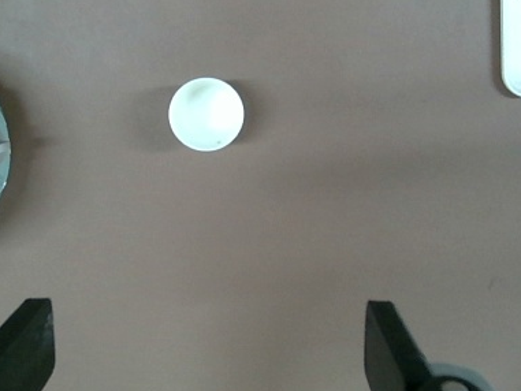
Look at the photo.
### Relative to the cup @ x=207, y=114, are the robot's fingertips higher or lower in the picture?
Lower.

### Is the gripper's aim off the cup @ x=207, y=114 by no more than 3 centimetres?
No.

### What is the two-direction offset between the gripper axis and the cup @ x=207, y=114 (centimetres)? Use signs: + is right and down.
(-2.7, -4.3)

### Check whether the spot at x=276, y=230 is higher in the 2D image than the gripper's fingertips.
Yes.

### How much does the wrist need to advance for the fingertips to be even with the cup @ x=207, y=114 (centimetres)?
40.0

